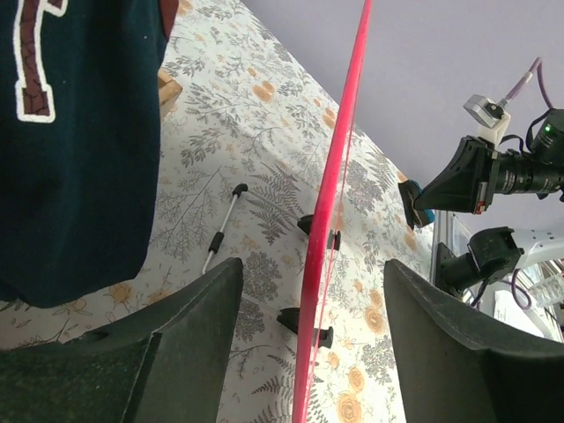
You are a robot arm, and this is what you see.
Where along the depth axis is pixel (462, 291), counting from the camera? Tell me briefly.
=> Looks like 72.3 cm.
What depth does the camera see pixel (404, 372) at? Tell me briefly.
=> 11.0 cm or so.
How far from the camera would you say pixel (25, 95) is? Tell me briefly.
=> Depth: 12.5 cm.
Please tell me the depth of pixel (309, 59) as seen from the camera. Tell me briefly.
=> Close to 91.8 cm.
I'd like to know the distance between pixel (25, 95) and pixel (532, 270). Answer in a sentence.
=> It's about 132.8 cm.
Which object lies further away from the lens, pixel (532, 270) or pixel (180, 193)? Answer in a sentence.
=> The farther one is pixel (532, 270).
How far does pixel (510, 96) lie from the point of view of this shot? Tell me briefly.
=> Somewhere near 46.4 cm.
